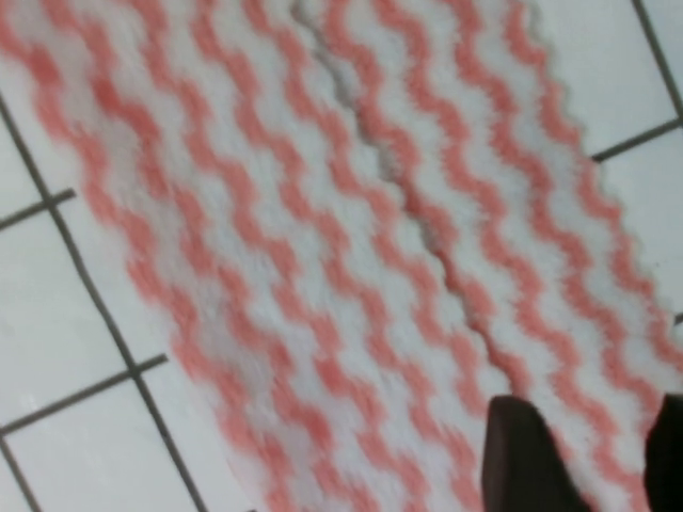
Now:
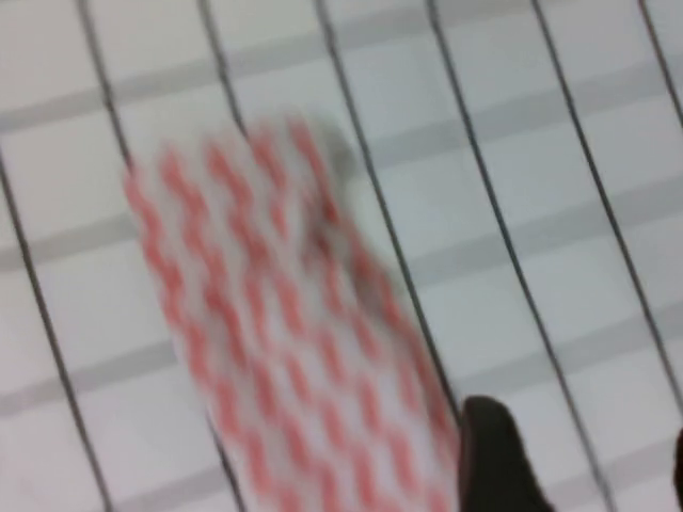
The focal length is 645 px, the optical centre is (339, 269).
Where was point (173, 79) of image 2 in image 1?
out of view
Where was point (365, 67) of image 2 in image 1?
out of view
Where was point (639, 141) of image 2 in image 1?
out of view
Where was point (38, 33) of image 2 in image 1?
out of view
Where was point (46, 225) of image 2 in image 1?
out of view
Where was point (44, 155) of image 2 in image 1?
out of view
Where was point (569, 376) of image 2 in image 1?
out of view
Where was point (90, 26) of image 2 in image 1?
out of view
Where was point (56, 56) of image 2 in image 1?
out of view
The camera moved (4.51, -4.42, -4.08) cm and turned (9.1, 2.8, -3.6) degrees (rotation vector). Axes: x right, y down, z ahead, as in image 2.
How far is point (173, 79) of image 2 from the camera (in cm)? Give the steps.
Match in image 1: out of view, so can't triangulate
Estimated depth: about 21.4 cm
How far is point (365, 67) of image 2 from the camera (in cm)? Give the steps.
Match in image 1: out of view, so can't triangulate
Estimated depth: about 22.7 cm
